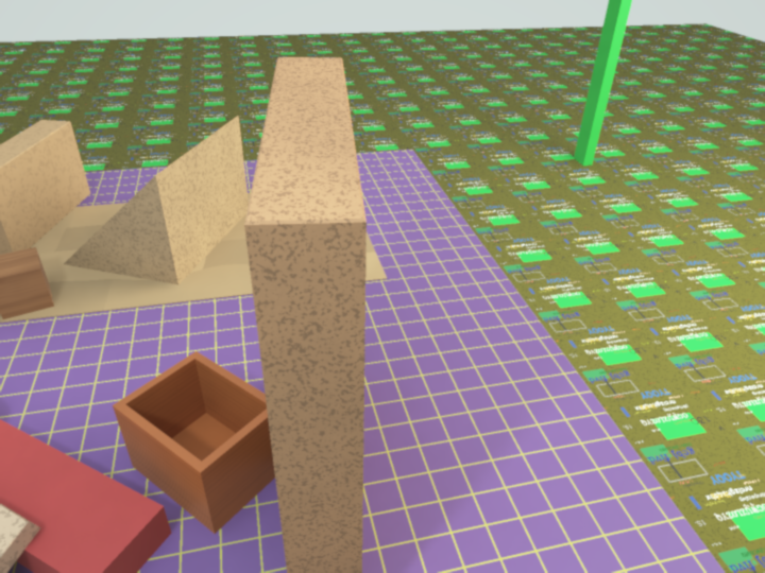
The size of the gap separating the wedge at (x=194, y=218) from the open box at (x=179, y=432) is 6 inches.
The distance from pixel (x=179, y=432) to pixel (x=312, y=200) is 11 inches.
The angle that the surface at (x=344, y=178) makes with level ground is 0°.
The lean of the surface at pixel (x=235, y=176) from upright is 0°.
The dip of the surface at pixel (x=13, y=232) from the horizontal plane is 90°.
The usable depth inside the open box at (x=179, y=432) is 2 inches.
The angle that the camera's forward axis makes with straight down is 55°.
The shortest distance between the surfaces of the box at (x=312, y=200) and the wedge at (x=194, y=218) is 7 inches.
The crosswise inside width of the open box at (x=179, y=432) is 2 inches.
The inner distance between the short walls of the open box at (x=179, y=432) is 3 inches.
